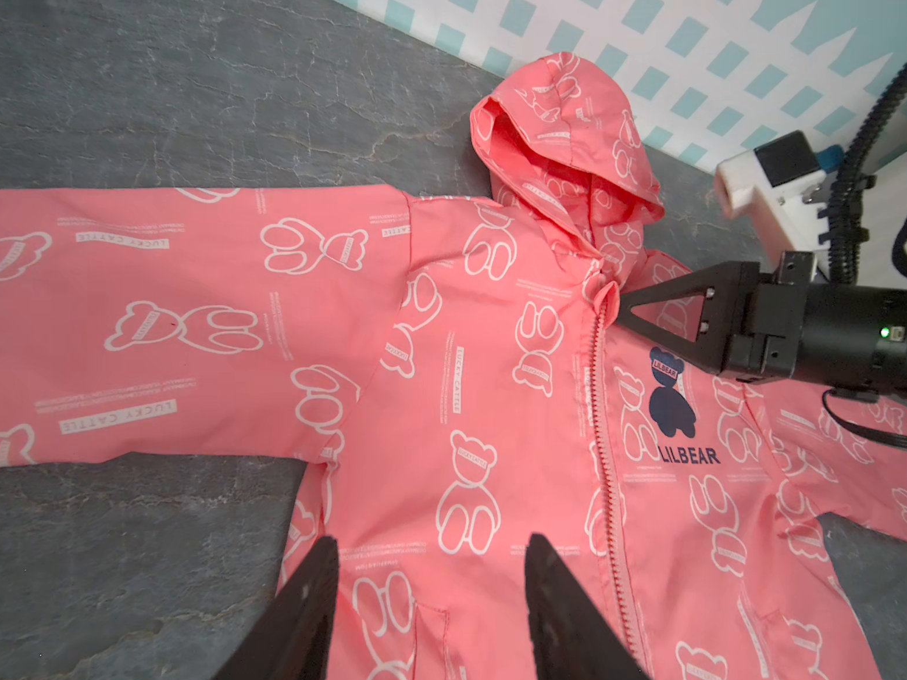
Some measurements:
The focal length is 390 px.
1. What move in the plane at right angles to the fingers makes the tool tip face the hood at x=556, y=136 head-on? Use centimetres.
right by 10.9, up by 8.3
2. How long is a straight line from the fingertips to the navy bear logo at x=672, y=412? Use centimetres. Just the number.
29.2
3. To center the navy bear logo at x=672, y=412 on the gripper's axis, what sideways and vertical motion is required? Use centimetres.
right by 19.7, down by 10.1
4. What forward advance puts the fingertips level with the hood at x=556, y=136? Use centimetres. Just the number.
29.9
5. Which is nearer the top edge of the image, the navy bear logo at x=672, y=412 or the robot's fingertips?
the navy bear logo at x=672, y=412
